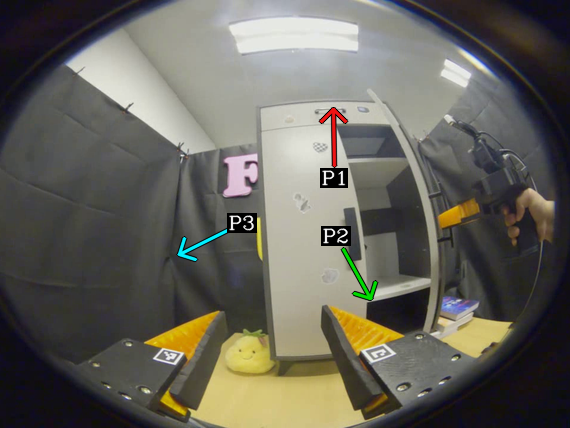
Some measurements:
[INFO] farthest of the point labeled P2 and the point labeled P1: The point labeled P1
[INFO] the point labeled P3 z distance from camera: 97 cm
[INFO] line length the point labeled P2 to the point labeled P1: 72 cm
